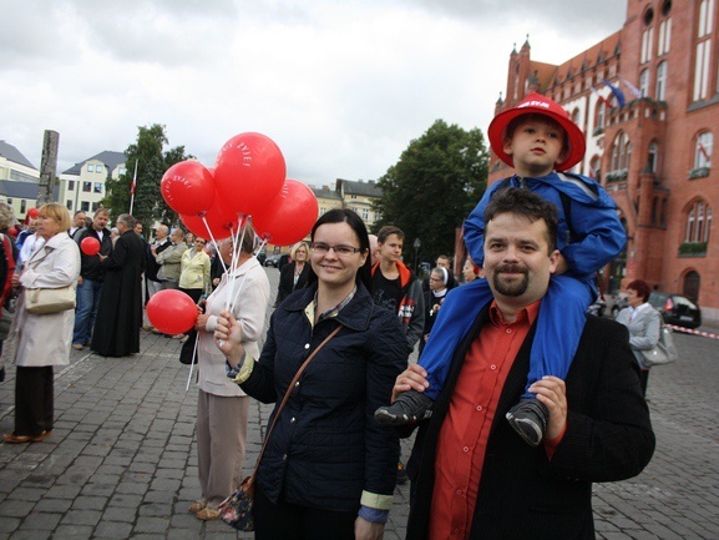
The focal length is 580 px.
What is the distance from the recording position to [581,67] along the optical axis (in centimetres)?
4931

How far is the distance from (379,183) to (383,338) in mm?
59354

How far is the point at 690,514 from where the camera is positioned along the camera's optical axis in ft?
15.8

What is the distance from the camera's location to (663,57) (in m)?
36.9

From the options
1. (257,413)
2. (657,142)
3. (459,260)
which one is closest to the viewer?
(257,413)

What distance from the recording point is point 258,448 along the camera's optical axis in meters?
5.70

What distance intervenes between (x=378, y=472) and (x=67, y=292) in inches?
162

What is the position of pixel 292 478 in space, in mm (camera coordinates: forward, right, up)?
(2519, -293, -907)

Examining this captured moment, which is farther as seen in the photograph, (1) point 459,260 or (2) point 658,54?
(1) point 459,260

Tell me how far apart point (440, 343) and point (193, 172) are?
2.14 metres

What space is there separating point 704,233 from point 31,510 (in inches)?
1412

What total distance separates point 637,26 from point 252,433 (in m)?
43.0

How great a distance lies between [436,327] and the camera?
227 cm

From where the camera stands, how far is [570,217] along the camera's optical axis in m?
2.51

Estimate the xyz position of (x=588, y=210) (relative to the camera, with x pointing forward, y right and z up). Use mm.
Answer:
(2449, 978, 255)

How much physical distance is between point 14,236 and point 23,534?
826cm

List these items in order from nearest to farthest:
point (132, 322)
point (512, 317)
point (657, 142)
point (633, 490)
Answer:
point (512, 317)
point (633, 490)
point (132, 322)
point (657, 142)

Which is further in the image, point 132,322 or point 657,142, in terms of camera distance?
point 657,142

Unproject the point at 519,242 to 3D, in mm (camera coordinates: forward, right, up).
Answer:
(1968, 546, 94)

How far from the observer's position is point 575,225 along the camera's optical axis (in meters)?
2.48

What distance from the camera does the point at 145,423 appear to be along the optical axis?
20.1 ft

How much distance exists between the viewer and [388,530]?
162 inches

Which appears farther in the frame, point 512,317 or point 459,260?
point 459,260
